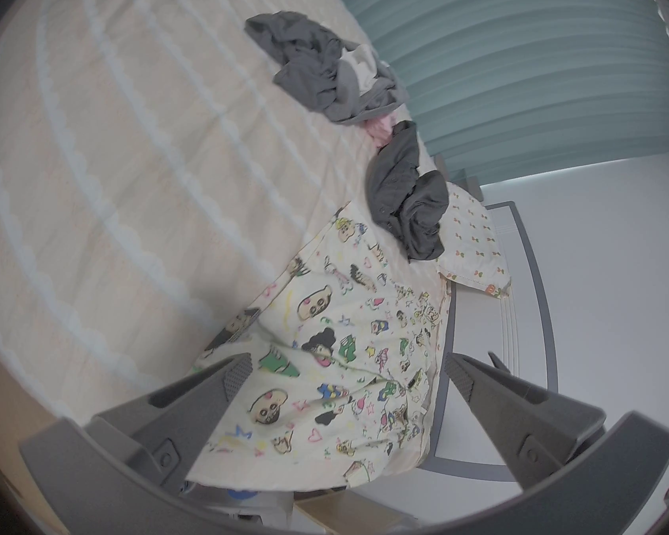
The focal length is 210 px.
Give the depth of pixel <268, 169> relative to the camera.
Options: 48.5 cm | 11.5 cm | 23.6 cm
23.6 cm

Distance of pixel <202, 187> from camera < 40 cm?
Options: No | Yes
Yes

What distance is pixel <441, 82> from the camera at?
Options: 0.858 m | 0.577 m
0.858 m

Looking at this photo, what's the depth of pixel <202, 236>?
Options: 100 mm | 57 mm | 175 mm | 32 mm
175 mm

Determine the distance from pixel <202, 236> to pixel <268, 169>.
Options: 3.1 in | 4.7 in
4.7 in

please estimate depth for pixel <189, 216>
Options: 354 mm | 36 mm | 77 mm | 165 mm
165 mm

